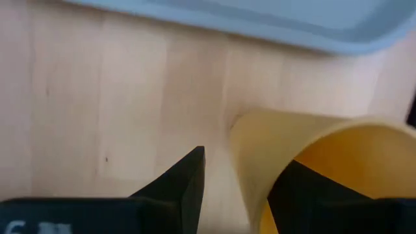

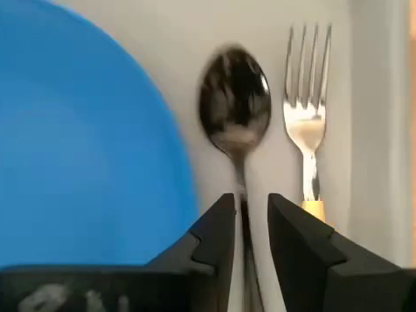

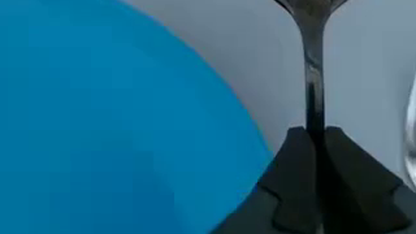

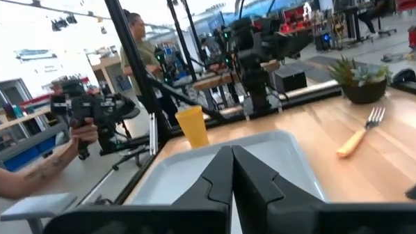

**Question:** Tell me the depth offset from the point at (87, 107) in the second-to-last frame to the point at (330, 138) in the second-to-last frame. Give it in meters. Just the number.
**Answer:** -0.079

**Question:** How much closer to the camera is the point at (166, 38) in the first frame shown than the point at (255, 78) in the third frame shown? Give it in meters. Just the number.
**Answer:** 0.046

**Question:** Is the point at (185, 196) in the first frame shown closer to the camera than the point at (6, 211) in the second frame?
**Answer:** Yes

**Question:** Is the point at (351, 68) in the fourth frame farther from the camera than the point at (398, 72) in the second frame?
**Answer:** Yes

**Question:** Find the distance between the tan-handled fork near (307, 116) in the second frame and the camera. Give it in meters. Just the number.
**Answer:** 0.165

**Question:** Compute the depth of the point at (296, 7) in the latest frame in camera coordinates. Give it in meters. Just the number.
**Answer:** 4.761

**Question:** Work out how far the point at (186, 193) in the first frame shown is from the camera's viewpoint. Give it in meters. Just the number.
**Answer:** 0.067

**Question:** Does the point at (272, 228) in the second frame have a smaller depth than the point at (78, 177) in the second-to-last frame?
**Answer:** Yes

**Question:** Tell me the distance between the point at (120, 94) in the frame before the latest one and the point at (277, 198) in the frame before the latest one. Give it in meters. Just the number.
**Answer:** 0.113

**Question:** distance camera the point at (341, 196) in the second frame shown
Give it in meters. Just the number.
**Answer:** 0.162

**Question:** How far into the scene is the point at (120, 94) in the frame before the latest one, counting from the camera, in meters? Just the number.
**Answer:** 0.170

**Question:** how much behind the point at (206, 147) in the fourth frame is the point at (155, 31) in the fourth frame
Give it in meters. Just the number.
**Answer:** 3.937

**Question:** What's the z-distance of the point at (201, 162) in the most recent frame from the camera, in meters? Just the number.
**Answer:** 0.583

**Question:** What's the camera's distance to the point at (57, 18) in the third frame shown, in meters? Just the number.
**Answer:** 0.173

